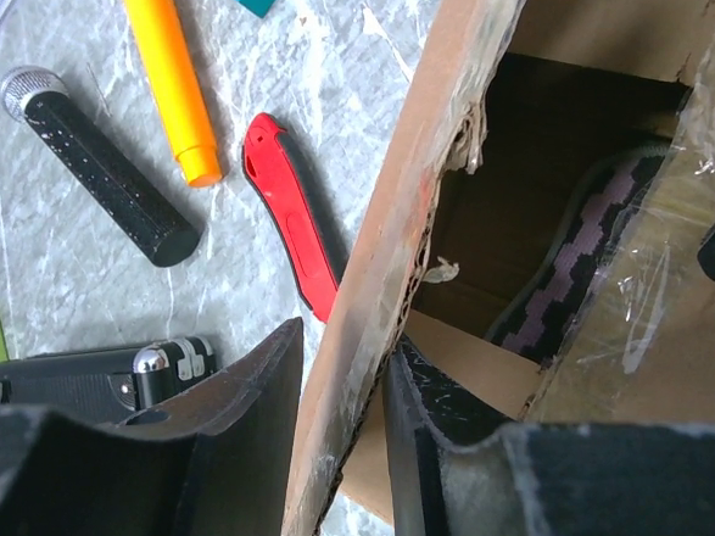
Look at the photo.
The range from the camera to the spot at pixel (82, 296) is 42.9 cm.
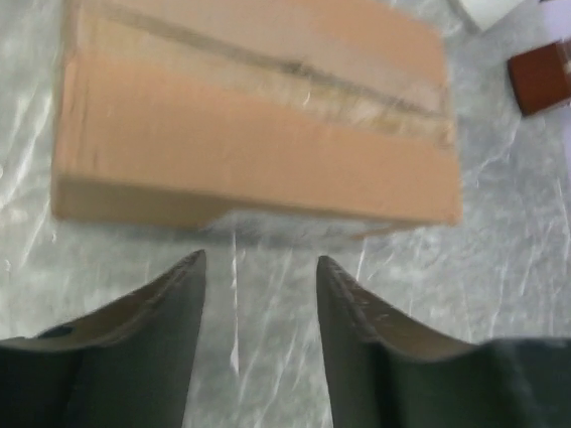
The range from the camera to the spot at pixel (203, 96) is 19.9 cm.
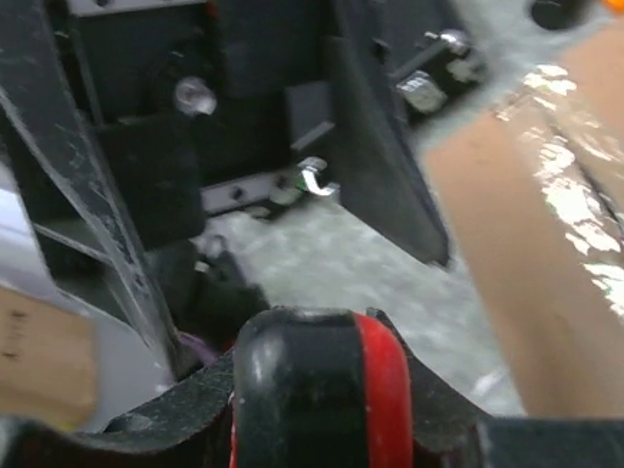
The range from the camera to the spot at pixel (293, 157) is 24.6 cm.
